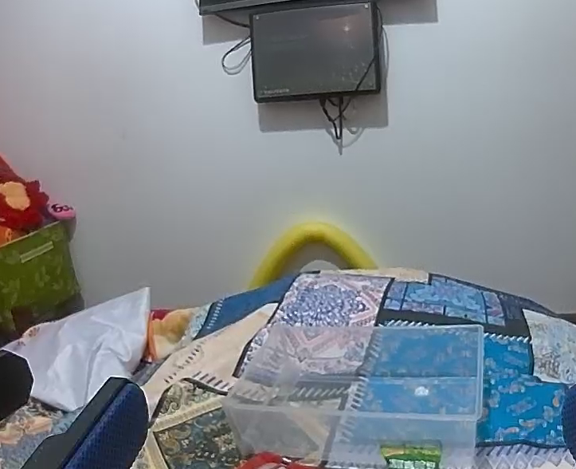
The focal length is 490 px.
From where this photo was taken, how far away is point (282,396) (meters)? Number only.
Answer: 0.59
From where this photo was taken, how far away is point (124,9) (meters)? Number only.
Answer: 1.59
From where this photo was taken, how far away is point (409,366) (meters)? Number only.
Answer: 0.59
From where this photo was taken, how far away is point (544,240) (meters)? Number only.
Answer: 1.44
From where this photo was taken, how far away is point (370,67) (meters)? Number only.
Answer: 1.37
From where this photo was taken, how far away is point (411,434) (meters)? Number only.
Answer: 0.41
How far is point (556,200) from where the picture was taken (meters)? Number only.
Answer: 1.39
